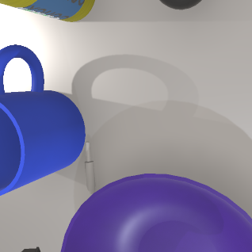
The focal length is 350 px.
Question: What is the distance between the camera and pixel [13, 59] in centimetres?
Answer: 33.6cm

Question: I need to know which is nearer the camera, pixel [180, 8] or pixel [74, 189].
Answer: pixel [180, 8]

Question: What distance separates pixel [210, 68] from the camera in centimetres?
Answer: 26.4cm

Question: Find the depth of pixel [221, 95]. Measure in centimetres.
Answer: 26.4cm

Question: what depth is pixel [134, 43] at
Measure in centimetres.
Answer: 28.7cm

Question: Tell me the distance from the viewpoint to pixel [204, 223]. Measure in centimetres.
Answer: 27.8cm

